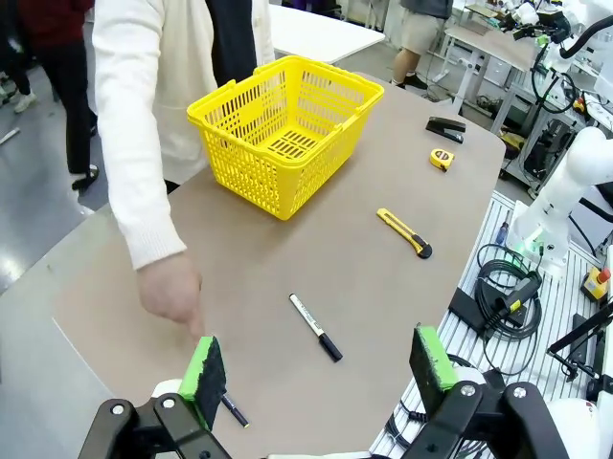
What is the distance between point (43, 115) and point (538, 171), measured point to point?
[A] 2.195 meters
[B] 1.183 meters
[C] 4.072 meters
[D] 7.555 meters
C
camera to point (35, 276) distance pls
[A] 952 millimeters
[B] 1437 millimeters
B
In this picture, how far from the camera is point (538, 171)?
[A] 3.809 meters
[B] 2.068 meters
B
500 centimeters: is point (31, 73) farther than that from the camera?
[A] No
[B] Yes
A
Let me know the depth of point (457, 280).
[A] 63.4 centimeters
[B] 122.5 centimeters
A
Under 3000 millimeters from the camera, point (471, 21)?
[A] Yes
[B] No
A
